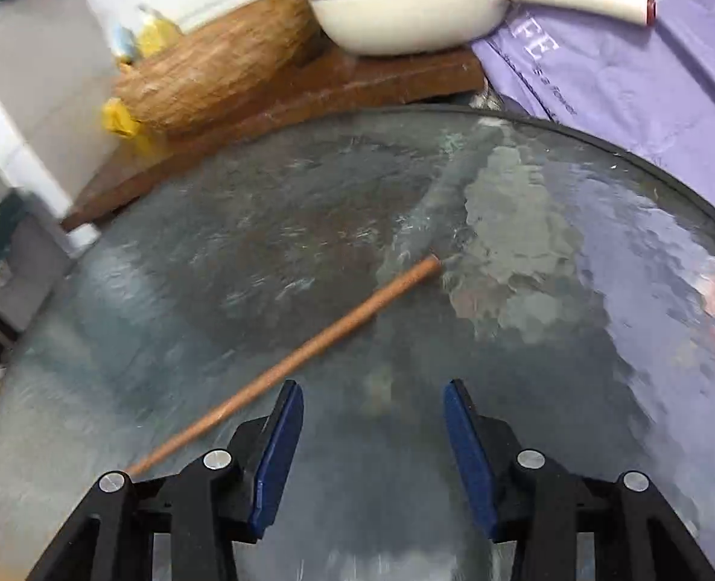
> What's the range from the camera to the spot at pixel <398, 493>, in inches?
About 5.3 inches
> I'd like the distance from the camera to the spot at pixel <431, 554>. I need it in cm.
About 11.5 centimetres
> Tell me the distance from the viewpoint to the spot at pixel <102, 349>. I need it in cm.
About 25.5 centimetres
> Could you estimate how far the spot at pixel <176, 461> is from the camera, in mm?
About 172 millimetres
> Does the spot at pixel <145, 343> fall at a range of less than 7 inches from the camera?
No
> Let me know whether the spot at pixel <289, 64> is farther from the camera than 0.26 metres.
Yes
